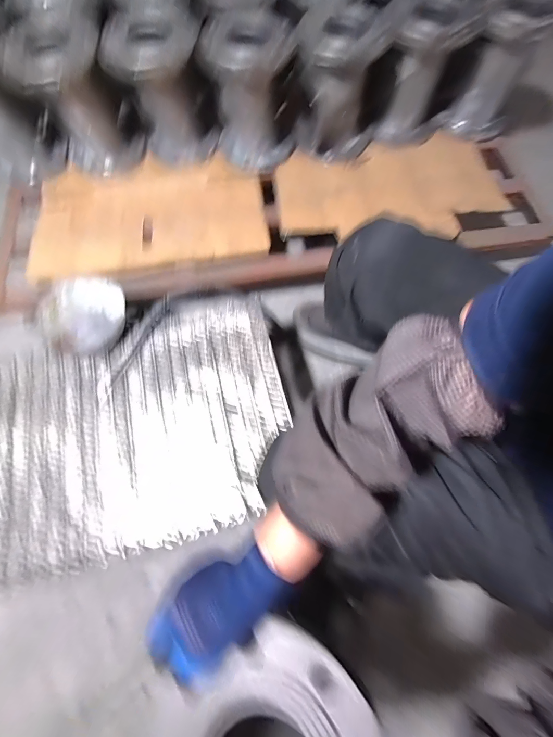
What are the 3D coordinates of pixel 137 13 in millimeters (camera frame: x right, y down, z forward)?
(-320, -819, 636)

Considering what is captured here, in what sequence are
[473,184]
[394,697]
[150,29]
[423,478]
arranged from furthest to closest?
[473,184] → [150,29] → [394,697] → [423,478]

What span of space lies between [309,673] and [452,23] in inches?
46.81

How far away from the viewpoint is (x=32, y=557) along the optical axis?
19.58 inches

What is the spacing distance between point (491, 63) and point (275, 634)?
4.228ft

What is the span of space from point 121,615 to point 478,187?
4.291 feet

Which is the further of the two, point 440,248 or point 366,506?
point 440,248

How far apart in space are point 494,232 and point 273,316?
616mm

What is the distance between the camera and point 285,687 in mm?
275

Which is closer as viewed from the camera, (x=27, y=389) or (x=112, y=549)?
(x=112, y=549)

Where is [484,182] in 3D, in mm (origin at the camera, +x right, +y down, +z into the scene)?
(565, -510, 765)

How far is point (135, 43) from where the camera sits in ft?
2.04

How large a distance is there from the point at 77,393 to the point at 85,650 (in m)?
0.49

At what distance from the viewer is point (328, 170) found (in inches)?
31.60

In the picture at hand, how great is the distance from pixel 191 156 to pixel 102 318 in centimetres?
58.0

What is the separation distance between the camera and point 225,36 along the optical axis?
2.050 ft

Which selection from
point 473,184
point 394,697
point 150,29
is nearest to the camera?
point 394,697

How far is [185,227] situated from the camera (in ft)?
2.53

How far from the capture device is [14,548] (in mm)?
500

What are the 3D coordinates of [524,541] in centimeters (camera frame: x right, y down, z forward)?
(24.2, 16.6, 29.6)

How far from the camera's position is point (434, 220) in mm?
732

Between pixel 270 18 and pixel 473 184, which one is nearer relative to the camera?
pixel 270 18

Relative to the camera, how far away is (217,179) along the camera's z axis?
83.2 centimetres
